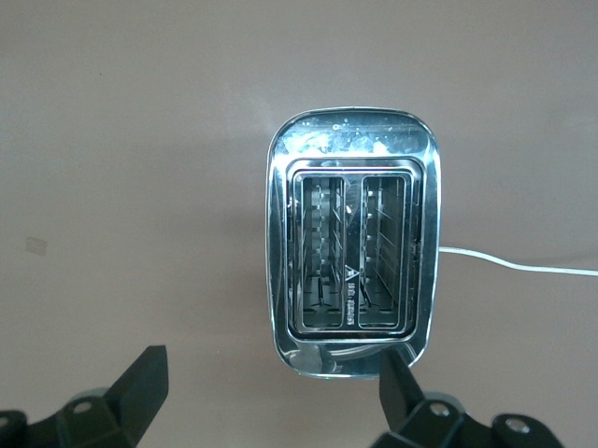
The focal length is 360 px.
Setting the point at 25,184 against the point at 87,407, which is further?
the point at 25,184

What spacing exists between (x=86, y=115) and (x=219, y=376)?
1.366 ft

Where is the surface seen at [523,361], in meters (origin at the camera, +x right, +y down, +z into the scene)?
(0.329, 0.202, 0.530)

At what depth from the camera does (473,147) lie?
1.583 ft

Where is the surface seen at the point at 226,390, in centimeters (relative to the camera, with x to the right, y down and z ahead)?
(-11.3, 25.1, 54.6)

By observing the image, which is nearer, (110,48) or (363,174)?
(363,174)

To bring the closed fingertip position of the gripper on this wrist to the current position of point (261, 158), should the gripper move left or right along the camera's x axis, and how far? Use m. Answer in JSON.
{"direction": "left", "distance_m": 0.044}

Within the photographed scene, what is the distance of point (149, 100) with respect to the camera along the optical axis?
480 mm

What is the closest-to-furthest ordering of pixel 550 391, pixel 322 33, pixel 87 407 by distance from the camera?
pixel 87 407 → pixel 322 33 → pixel 550 391

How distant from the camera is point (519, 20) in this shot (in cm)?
45.6

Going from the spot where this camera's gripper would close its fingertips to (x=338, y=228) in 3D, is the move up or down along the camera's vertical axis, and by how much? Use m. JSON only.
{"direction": "up", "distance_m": 0.057}

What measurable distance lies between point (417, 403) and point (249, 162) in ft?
1.371

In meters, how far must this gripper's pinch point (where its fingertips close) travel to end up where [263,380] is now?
0.419

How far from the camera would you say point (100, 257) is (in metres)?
0.515

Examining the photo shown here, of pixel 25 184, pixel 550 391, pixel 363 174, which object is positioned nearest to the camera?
pixel 363 174

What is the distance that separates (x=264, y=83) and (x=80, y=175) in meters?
0.284

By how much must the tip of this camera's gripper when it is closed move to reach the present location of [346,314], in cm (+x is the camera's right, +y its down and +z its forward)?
(5.2, 2.2, 17.1)

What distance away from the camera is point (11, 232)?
51.1 centimetres

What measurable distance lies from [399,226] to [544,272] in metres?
0.317

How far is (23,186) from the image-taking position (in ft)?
1.642

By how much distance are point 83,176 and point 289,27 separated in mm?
344

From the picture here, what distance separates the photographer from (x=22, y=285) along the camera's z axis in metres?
0.523

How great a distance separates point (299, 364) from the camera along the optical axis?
13.39 inches

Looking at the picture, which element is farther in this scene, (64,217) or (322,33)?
(64,217)

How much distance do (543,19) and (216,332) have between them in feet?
1.994

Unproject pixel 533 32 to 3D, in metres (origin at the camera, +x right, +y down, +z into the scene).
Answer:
(0.297, -0.247, 0.457)

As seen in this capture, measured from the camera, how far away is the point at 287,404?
548 millimetres
